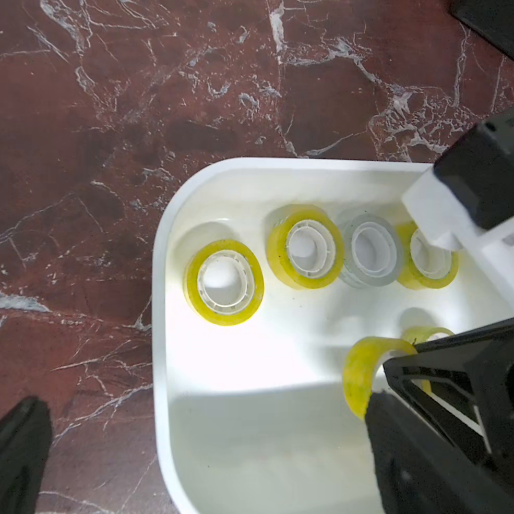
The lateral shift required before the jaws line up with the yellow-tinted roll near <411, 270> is 14.3 centimetres right.
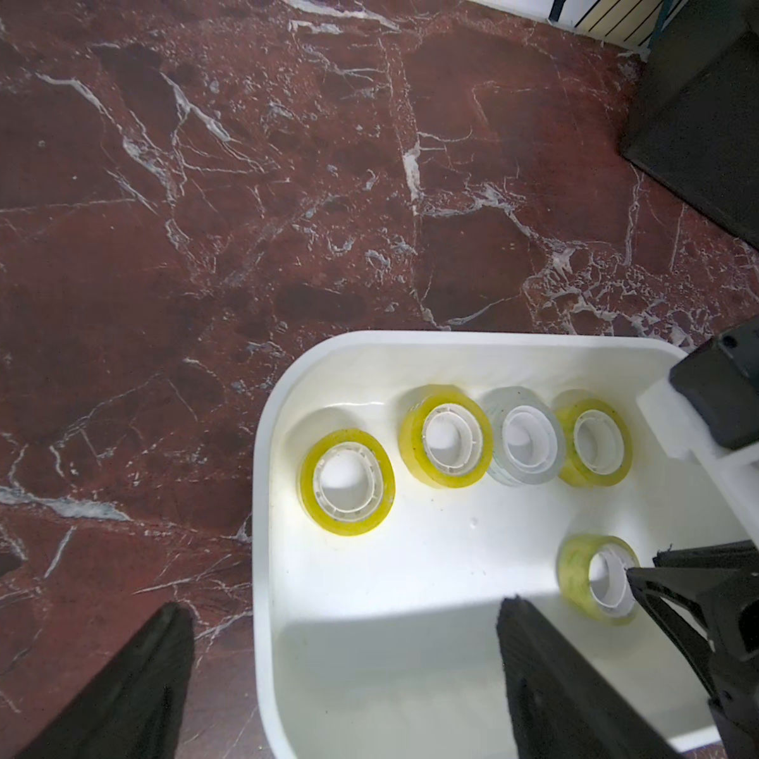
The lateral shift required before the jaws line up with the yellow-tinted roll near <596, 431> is 15.5 centimetres right.
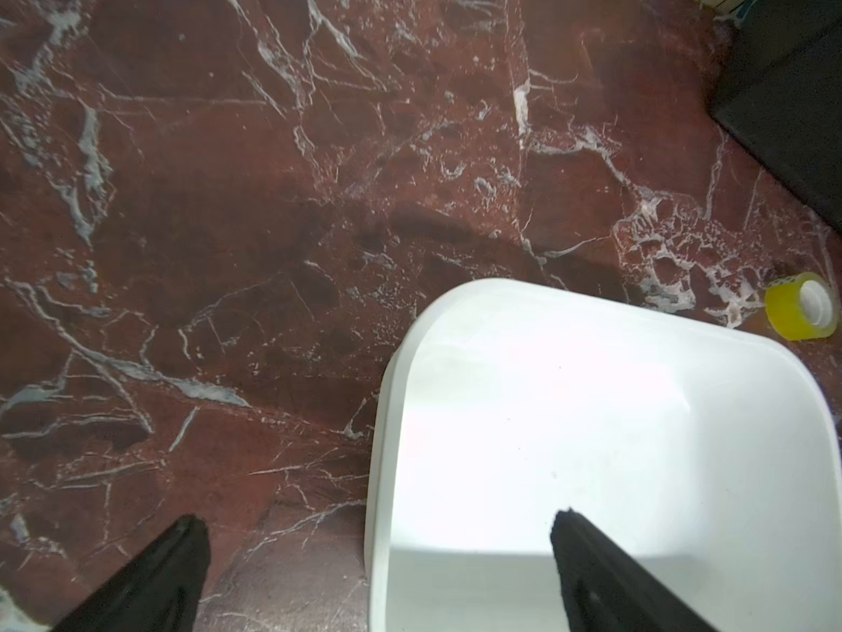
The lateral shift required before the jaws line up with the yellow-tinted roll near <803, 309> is 32.1 centimetres right.
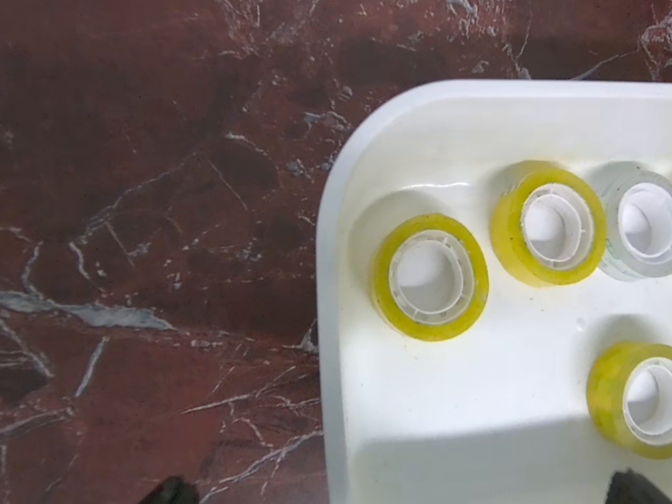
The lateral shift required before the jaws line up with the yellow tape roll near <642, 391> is 11.2 centimetres right.
